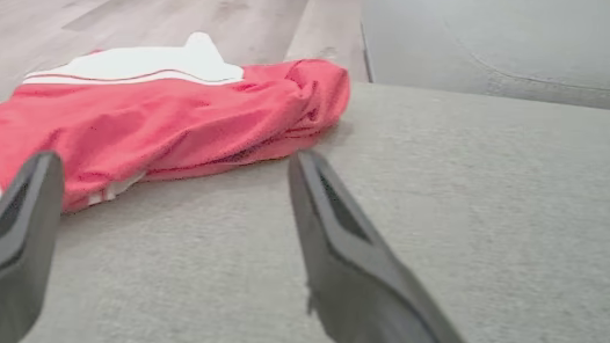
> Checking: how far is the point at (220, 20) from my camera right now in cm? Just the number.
187.0
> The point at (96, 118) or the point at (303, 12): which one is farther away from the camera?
point at (303, 12)
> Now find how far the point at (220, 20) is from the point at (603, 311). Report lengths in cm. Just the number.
174.5
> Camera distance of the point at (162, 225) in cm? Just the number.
27.8
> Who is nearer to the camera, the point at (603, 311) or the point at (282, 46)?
point at (603, 311)
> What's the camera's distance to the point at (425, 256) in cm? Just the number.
28.1
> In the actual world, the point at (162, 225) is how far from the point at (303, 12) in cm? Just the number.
188.6
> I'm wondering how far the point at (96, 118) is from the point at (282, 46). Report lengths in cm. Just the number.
144.5
